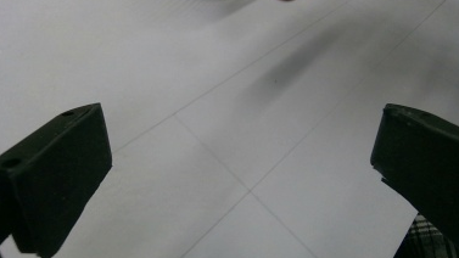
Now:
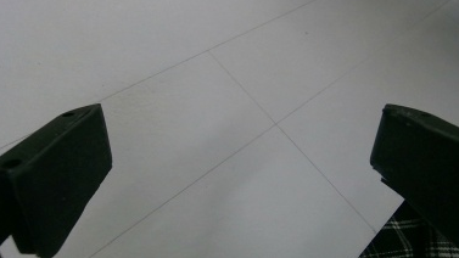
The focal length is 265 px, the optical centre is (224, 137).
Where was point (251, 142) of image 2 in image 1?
[224, 216]
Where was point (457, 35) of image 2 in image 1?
[424, 67]
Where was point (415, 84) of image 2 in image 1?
hidden
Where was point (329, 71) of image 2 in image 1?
[301, 121]
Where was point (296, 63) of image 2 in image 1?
[267, 118]
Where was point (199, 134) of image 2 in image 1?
[167, 214]
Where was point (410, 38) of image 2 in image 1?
[380, 74]
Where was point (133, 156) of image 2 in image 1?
[96, 251]
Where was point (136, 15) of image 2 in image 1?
[97, 82]
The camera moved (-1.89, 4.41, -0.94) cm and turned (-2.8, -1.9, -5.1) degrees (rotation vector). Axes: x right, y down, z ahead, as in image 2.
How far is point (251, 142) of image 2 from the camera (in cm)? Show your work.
In image 1: (224, 216)
Lens distortion: small
Without the rotation = (224, 216) rotated by (2.8, 1.9, 5.1) degrees = (226, 202)
Shift in y = 202 − 142 = 60 px
Pixels from centre = 202 − 137 = 65 px
Depth = (focal length × move down − pixels from centre × move ahead) ÷ shift = (265 × 4.41 − 65 × (-0.94)) ÷ 60 = (1168.65 − (-61.1)) ÷ 60 = 1229.75 ÷ 60 = 20.5 cm
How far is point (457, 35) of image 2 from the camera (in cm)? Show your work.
In image 1: (424, 67)
Lens distortion: small
Without the rotation = (424, 67) rotated by (2.8, 1.9, 5.1) degrees = (447, 70)
Shift in y = 70 − 35 = 35 px
Pixels from centre = 70 − 137 = -67 px
Depth = (focal length × move down − pixels from centre × move ahead) ÷ shift = (265 × 4.41 − (-67) × (-0.94)) ÷ 35 = (1168.65 − 62.98) ÷ 35 = 1105.67 ÷ 35 = 31.6 cm
